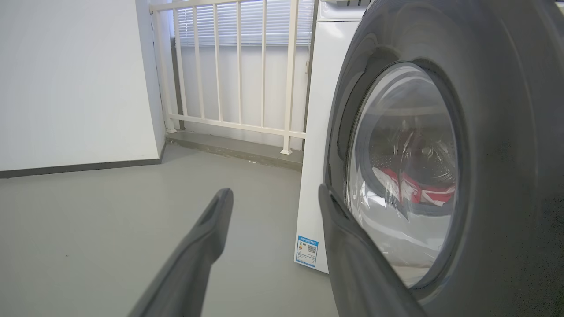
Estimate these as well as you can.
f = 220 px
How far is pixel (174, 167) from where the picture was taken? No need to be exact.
1.34 metres.

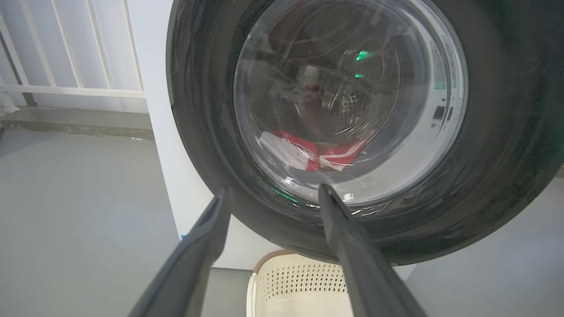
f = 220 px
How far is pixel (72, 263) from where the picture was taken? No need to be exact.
0.51 metres.

